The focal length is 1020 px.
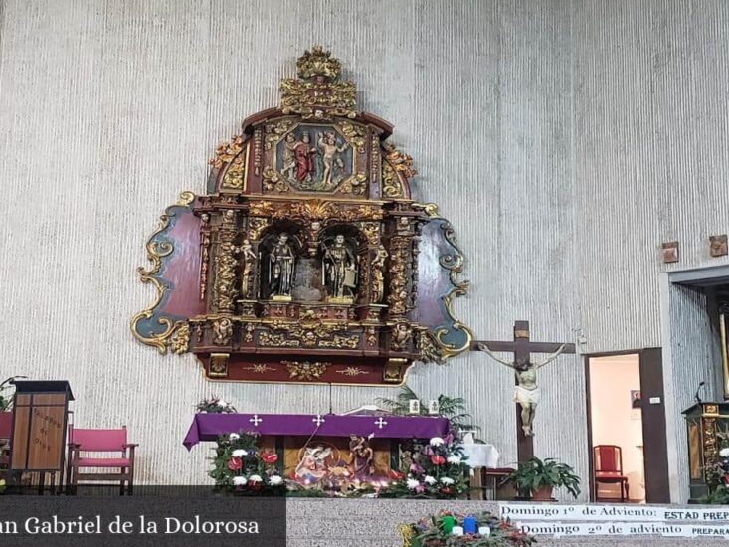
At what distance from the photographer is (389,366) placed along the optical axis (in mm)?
13781

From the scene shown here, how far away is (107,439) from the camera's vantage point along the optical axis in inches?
485

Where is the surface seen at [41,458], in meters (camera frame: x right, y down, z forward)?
(-3.17, 1.82, 9.90)

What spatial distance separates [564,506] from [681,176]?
6.13 metres

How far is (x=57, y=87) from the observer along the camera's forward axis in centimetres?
1407

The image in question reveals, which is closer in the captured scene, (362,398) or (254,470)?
(254,470)

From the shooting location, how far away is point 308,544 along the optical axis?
8.23 metres

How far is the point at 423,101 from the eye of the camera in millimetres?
14918

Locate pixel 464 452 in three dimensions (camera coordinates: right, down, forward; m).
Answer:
(1.17, 2.09, 12.04)

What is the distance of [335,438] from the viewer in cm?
1224

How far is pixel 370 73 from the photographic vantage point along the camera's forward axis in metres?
14.9

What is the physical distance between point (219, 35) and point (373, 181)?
3125 millimetres

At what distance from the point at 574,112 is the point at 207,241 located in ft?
19.0

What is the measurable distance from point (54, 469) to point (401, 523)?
370 centimetres

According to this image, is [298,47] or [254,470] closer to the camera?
[254,470]

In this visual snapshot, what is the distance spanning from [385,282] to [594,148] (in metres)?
3.74

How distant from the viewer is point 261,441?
469 inches

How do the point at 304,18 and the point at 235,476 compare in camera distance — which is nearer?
the point at 235,476

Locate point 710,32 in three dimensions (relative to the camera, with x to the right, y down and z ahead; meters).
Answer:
(4.50, -3.14, 13.56)

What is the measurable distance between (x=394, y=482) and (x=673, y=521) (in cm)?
283

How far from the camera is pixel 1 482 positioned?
9817 mm
